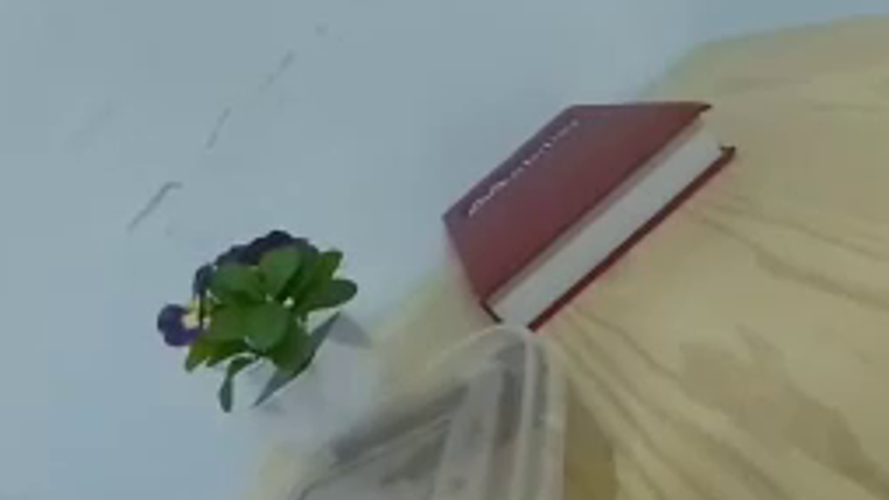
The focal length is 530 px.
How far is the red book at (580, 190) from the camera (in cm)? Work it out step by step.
Actual size ≈ 17.4 cm
Edges: (471, 284), (687, 101)
Size in the image = √((687 - 471)² + (284 - 101)²) = 283 px
Depth = focal length × actual size / size in the image = 530 × 17.4 / 283 = 32.6 cm
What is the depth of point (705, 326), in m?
0.208
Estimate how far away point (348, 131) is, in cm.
47.2
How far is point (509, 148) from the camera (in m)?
0.504
